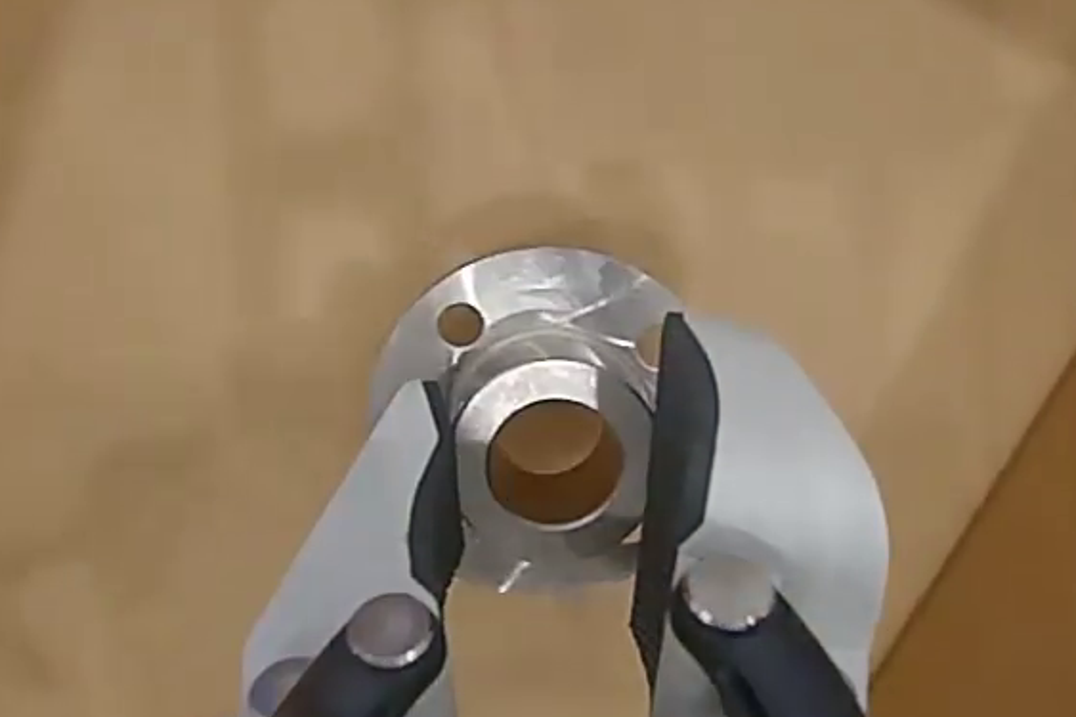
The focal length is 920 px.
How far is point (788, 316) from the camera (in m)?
0.15
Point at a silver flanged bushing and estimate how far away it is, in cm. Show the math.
Pixel: (541, 345)
Opposite edges: (486, 581), (541, 247)
Size in the image = sqrt((541 - 486)^2 + (581 - 247)^2) = 338 px
Real size ≈ 5.1 cm
Depth = focal length * real size / size in the image = 920 * 5.1 / 338 = 13.9 cm
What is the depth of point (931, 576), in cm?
17.1
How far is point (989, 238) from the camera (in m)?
0.15
